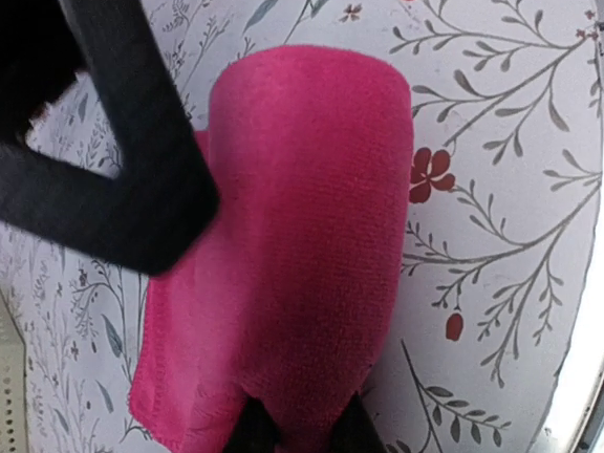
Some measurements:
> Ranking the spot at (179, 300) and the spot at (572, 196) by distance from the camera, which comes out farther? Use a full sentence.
Between the spot at (179, 300) and the spot at (572, 196), the object deeper in the scene is the spot at (179, 300).
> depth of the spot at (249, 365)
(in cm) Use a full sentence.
The scene depth at the spot at (249, 365) is 7.4 centimetres.
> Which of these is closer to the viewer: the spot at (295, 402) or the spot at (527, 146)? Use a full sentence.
Depth-wise, of the spot at (295, 402) and the spot at (527, 146), the nearer is the spot at (295, 402).
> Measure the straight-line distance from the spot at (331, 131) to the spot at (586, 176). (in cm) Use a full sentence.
The direct distance between the spot at (331, 131) and the spot at (586, 176) works out to 8.0 centimetres.
